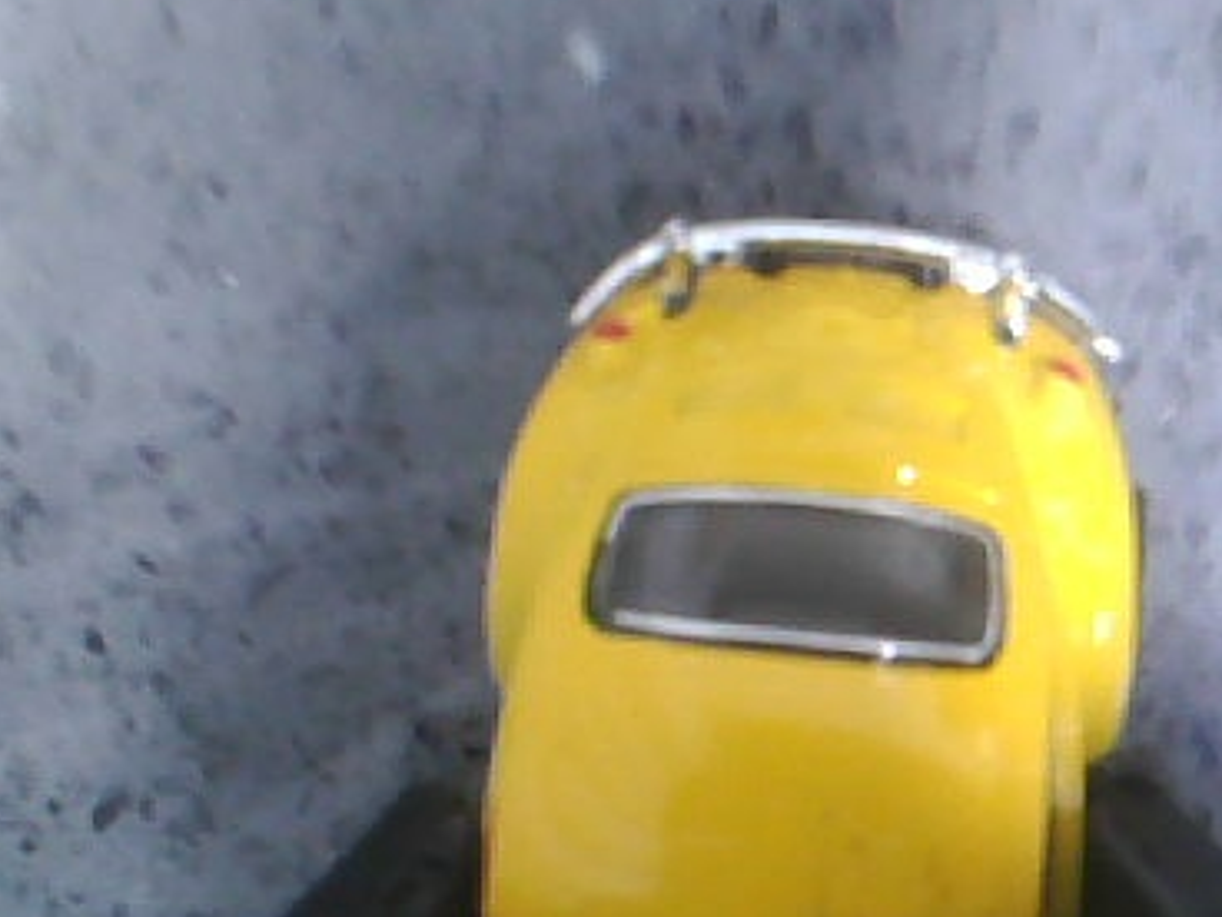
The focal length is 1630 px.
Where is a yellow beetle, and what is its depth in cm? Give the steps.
Position in the image: (818, 543)
Opposite edges: (489, 790), (1081, 837)
Apparent size = √((1081 − 489)² + (837 − 790)²) = 594 px
Physical size ≈ 3.4 cm
Depth = focal length × physical size / apparent size = 1630 × 3.4 / 594 = 9.3 cm
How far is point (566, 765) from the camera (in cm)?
8.7
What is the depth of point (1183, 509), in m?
0.126
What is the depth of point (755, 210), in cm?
12.8
